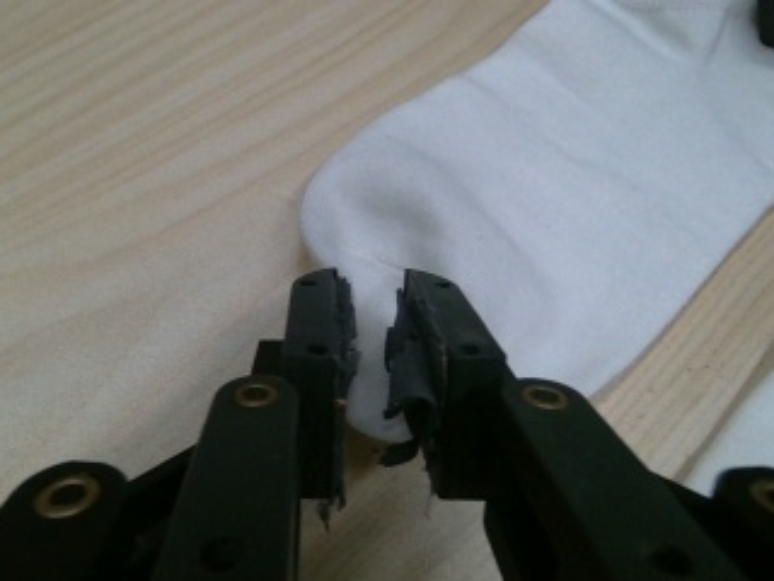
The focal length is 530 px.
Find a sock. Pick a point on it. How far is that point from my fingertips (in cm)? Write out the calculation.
Where the fingertips would meet: pixel (371, 325), depth ≈ 11.4 cm
Sock: pixel (569, 177), depth ≈ 13.6 cm
Forward = object depth − fingertip depth = 13.6 − 11.4 = 2.2 cm
Right of the fingertips ≈ 5.4 cm
Down from the fingertips ≈ -3.7 cm
Straight-line distance = √(forward² + right² + down²) = √(2.2² + 5.4² + (-3.7)²) = 6.9 cm
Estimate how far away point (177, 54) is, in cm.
14.6
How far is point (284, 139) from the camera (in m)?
0.14
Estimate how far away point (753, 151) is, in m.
0.14
